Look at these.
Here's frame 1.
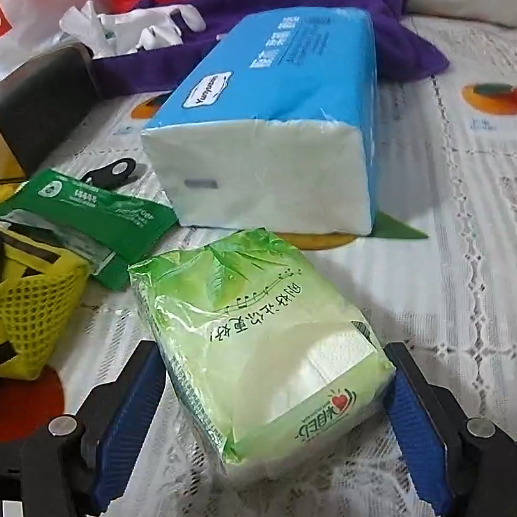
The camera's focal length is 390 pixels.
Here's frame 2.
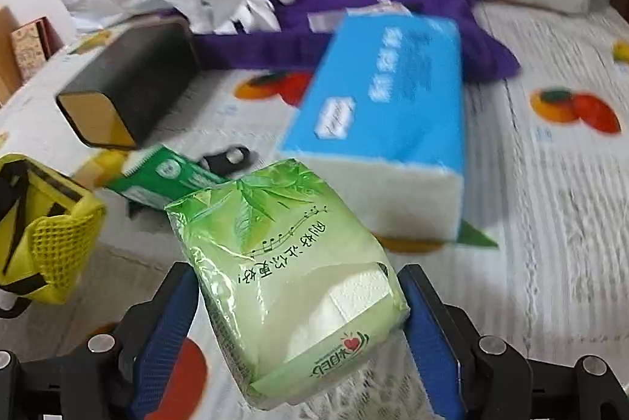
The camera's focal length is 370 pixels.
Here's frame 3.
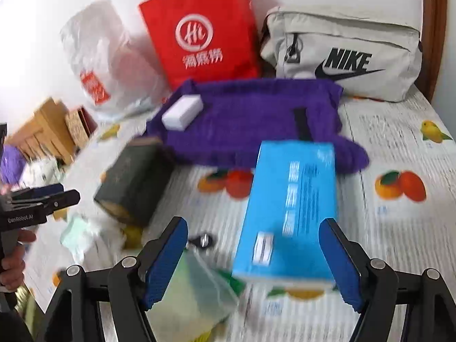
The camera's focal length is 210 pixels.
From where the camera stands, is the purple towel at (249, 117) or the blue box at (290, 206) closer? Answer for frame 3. The blue box.
